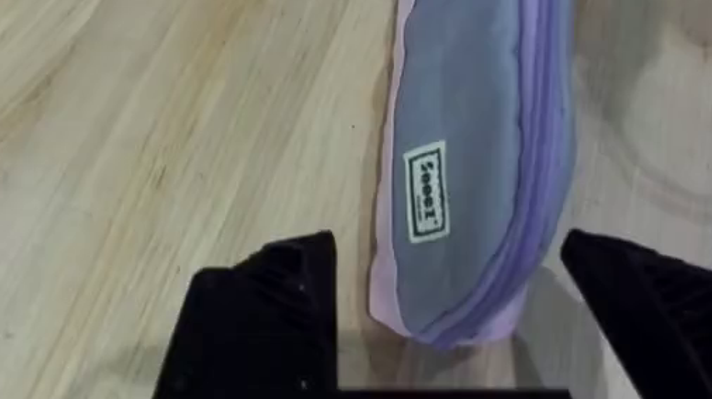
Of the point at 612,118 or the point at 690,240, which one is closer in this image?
the point at 690,240

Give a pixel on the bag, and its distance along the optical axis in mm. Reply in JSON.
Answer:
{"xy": [472, 190], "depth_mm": 190}

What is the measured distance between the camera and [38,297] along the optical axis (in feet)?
0.787

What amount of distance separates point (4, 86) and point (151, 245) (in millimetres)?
127

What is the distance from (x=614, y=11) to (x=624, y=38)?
0.019m

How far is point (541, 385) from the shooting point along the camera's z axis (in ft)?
0.801

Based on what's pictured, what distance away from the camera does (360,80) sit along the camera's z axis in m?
0.292

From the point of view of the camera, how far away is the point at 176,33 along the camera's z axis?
294 mm

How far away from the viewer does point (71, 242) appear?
0.250m

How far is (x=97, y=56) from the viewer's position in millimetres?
285

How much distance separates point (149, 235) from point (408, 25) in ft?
0.550

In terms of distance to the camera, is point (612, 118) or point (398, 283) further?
point (612, 118)

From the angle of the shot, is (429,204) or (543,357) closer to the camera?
(429,204)

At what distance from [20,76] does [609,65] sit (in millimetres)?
336

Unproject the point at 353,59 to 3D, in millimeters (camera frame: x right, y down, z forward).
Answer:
(-1, -81, 297)

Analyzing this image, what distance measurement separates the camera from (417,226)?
211 millimetres

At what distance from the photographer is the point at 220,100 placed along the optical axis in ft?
0.924

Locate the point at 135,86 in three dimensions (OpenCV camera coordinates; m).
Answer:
(-0.122, -0.063, 0.281)
